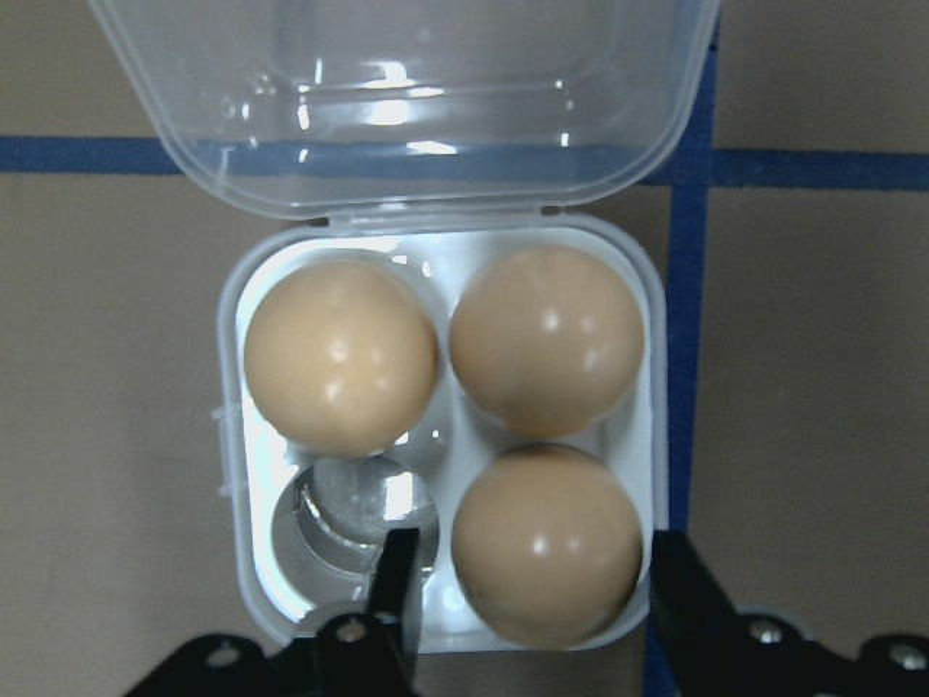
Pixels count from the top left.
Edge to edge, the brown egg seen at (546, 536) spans 0.040 metres.
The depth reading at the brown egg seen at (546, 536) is 0.132 metres.
